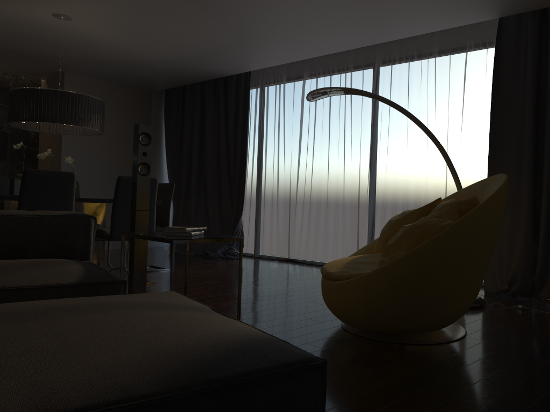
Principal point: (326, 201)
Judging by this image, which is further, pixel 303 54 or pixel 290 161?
pixel 290 161

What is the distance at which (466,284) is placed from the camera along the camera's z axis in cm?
245

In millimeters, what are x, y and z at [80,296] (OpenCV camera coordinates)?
(-1073, 415, 2059)

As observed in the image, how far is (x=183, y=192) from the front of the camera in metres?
7.23

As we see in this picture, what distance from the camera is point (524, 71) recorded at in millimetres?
4240

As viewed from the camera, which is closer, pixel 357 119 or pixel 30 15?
pixel 30 15

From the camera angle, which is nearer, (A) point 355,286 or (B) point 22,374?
(B) point 22,374

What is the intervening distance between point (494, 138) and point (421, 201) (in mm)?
1131

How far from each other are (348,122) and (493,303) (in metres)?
2.88

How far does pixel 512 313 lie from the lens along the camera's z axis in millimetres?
3551

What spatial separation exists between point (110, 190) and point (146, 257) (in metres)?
4.39

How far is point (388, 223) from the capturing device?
332cm

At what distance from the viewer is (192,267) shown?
215 inches

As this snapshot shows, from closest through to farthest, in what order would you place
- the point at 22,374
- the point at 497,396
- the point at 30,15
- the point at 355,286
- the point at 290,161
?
1. the point at 22,374
2. the point at 497,396
3. the point at 355,286
4. the point at 30,15
5. the point at 290,161

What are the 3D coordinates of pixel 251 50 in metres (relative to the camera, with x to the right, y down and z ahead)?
(-0.86, -1.71, 5.37)

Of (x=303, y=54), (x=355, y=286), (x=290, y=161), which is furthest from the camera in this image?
(x=290, y=161)

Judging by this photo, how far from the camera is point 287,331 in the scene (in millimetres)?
2838

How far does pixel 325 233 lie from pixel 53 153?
406cm

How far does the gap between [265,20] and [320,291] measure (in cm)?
258

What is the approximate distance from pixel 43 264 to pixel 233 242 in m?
4.44

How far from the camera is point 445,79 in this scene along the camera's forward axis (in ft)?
16.5

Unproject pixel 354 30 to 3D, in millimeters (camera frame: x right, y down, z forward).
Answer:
(276, -1683, 4659)

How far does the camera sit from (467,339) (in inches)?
110
